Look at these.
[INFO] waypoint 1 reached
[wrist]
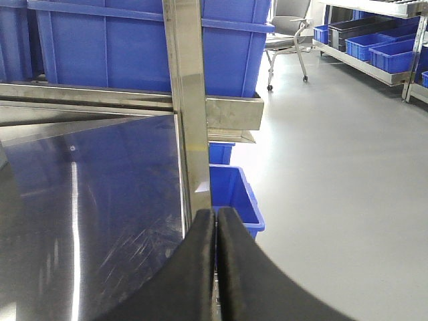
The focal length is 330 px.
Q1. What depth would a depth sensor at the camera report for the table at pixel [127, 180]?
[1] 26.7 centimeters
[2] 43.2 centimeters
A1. 2

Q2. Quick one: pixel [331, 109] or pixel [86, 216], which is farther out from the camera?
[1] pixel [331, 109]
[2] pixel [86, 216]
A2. 1

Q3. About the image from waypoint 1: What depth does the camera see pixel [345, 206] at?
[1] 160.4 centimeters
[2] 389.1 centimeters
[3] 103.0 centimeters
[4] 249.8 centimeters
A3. 1

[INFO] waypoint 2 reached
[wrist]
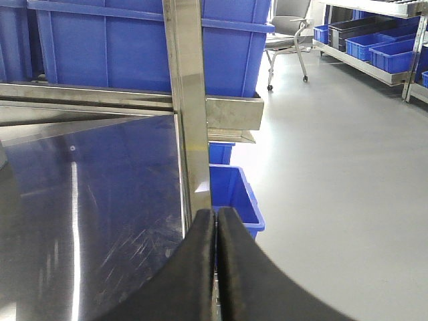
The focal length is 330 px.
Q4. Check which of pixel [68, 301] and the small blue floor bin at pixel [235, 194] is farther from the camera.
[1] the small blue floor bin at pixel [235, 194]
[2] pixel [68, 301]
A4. 1

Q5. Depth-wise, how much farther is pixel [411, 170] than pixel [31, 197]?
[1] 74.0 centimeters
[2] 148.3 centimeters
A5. 2

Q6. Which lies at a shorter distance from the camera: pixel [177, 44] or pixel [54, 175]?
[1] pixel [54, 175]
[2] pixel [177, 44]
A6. 1

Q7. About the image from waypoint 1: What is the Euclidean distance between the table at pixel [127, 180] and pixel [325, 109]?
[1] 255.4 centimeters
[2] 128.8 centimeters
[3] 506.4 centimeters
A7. 1

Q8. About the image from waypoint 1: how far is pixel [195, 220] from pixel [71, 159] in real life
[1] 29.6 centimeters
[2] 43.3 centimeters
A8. 2

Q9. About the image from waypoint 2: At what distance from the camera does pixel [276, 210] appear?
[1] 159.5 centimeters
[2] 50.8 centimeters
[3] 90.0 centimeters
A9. 1

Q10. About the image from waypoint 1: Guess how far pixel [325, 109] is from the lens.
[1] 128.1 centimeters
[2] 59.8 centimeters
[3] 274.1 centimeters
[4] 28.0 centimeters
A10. 3

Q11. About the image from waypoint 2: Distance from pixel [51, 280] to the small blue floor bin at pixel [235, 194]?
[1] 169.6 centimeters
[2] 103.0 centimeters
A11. 2

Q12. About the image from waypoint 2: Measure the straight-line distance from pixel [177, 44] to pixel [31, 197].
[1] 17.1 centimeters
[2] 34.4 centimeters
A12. 2

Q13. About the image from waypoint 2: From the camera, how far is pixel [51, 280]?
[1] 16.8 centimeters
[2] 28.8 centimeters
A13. 2

